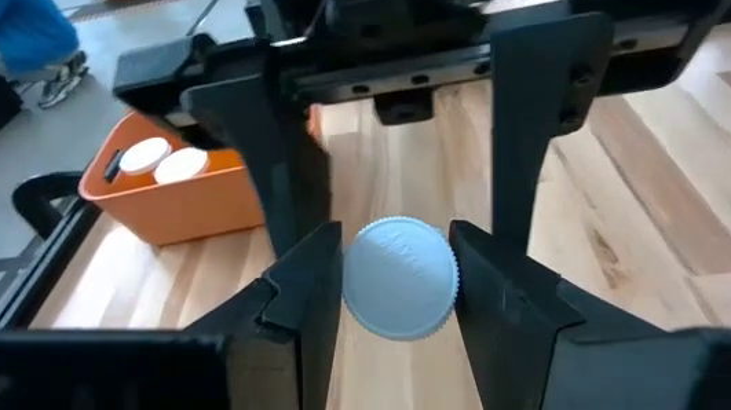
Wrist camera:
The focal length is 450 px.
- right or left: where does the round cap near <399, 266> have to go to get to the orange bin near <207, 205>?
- left
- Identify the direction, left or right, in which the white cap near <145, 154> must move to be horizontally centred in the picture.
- right
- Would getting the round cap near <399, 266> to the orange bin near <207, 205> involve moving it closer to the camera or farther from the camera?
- farther
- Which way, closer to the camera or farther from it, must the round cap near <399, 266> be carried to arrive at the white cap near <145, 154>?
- farther
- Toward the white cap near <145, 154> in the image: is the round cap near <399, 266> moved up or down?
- up
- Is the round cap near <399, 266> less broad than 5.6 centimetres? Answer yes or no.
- yes
